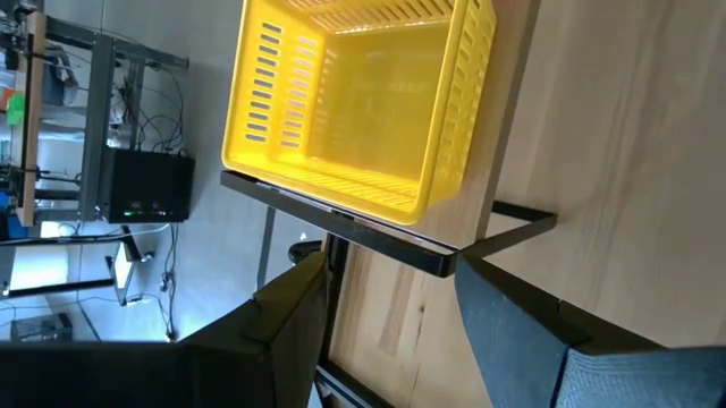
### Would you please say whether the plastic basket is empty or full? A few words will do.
It is empty.

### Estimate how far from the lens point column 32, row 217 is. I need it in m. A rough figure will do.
Point column 32, row 217 sits about 2.4 m away.

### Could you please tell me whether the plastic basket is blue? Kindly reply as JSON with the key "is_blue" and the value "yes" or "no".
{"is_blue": "no"}

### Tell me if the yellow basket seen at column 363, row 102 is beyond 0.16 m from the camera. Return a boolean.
true

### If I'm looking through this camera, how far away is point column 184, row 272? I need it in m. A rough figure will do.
Somewhere near 2.7 m.

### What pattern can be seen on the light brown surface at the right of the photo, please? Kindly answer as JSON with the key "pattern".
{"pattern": "wood grain"}

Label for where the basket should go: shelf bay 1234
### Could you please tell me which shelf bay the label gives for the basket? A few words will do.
Shelf bay 1234

